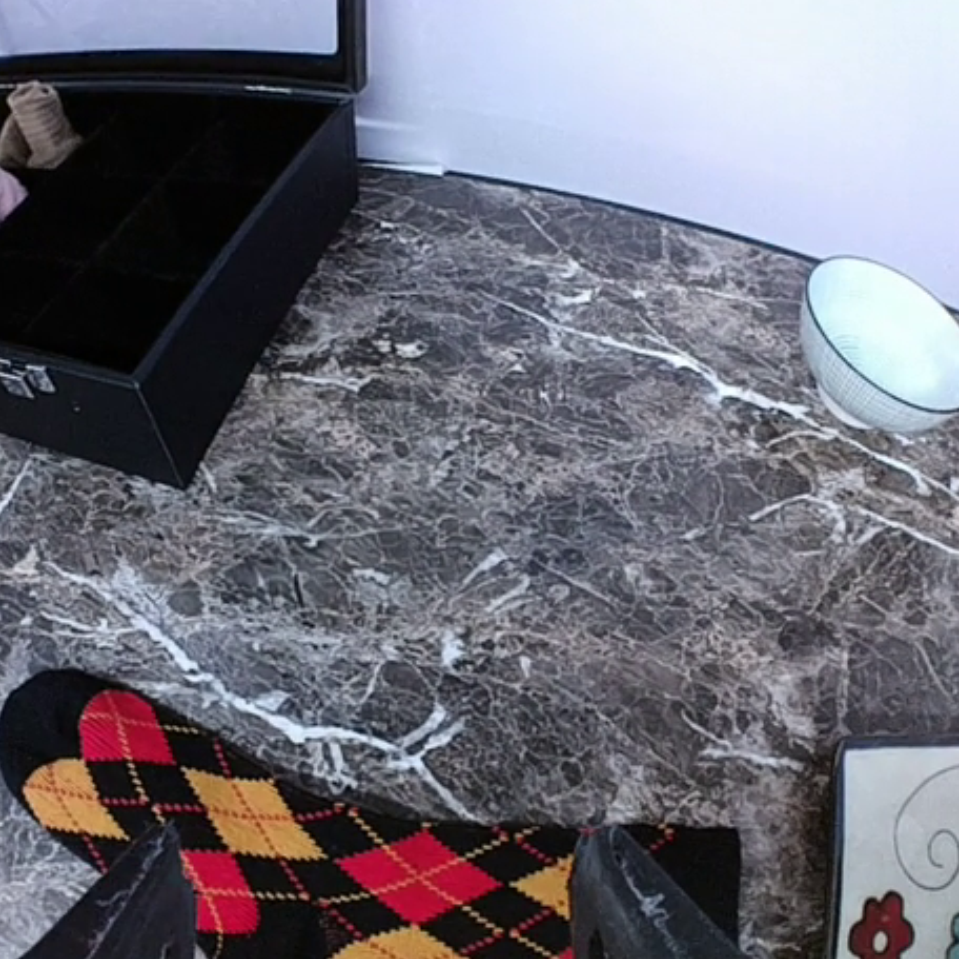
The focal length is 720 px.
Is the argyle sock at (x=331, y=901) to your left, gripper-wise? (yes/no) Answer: yes
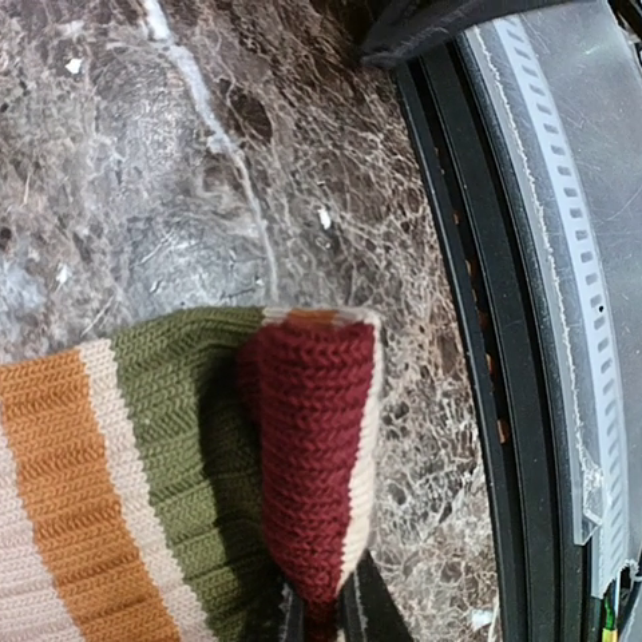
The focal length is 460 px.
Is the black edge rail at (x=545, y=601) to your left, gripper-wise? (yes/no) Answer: no
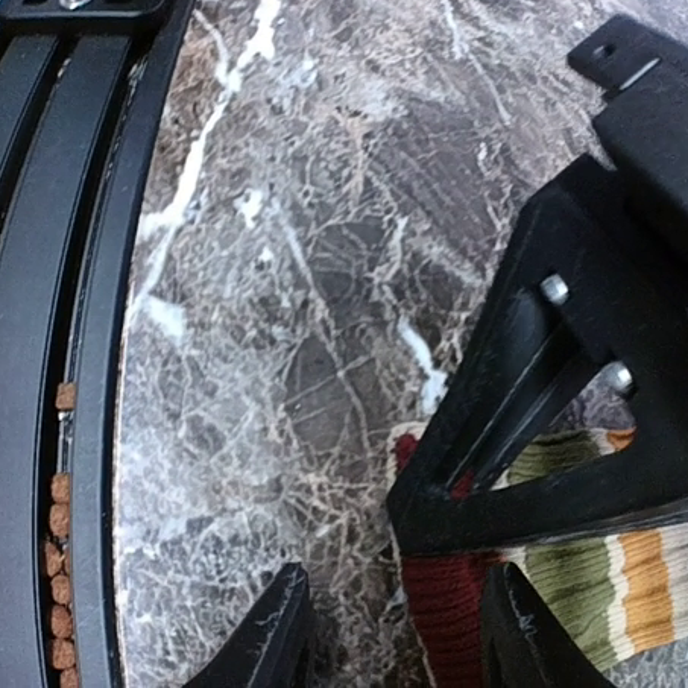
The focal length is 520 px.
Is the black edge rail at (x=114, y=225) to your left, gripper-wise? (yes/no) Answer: yes
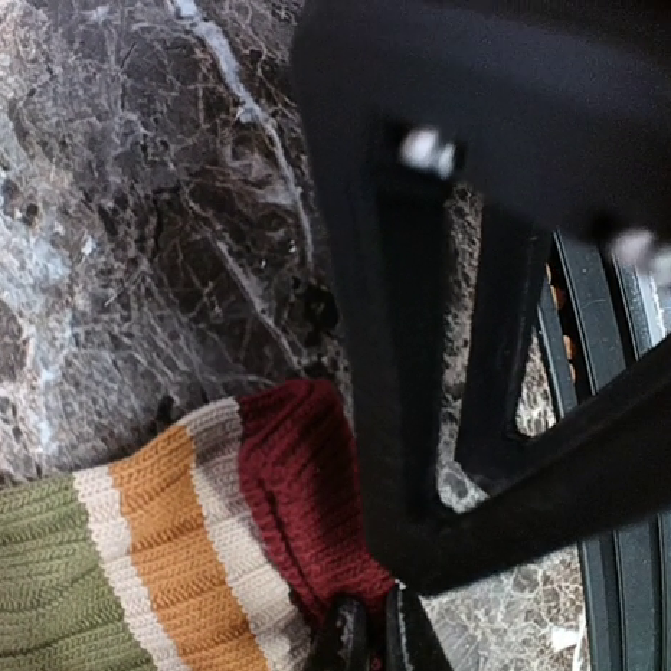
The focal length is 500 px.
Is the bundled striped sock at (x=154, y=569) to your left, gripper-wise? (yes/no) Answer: yes
